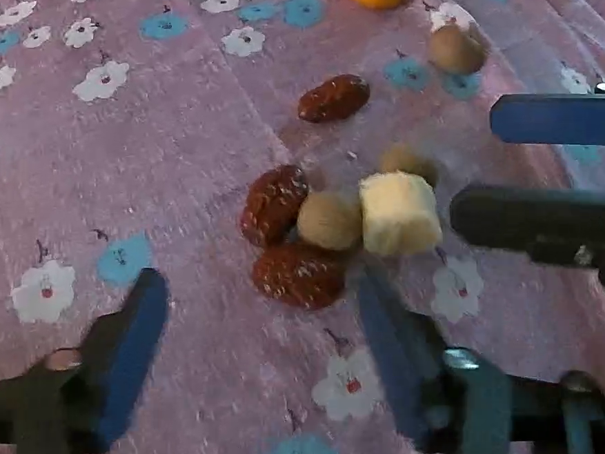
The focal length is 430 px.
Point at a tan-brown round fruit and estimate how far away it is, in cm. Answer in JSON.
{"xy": [330, 220], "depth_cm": 13.0}
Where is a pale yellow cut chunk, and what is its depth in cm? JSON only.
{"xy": [399, 215], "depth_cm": 12.4}
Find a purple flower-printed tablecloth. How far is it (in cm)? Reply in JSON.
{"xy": [21, 141], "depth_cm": 16.4}
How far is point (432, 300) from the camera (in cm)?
13.4
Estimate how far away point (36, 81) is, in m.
0.183
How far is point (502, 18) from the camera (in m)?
0.226
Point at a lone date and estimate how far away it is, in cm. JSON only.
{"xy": [332, 99], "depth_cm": 16.9}
